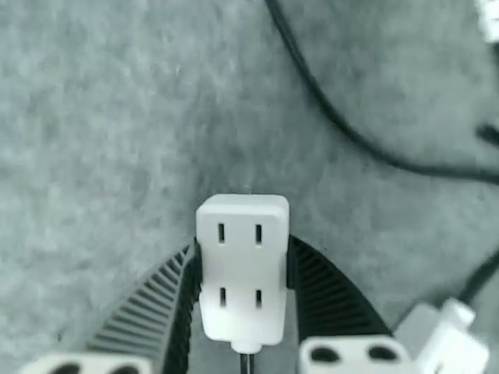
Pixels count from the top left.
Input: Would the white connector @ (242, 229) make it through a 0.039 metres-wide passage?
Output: Yep
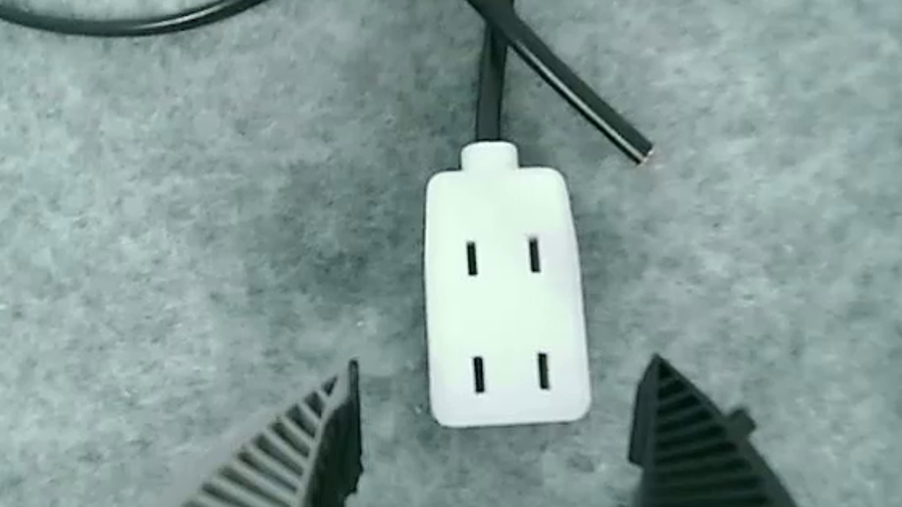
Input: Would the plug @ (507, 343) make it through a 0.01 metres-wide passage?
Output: Nope
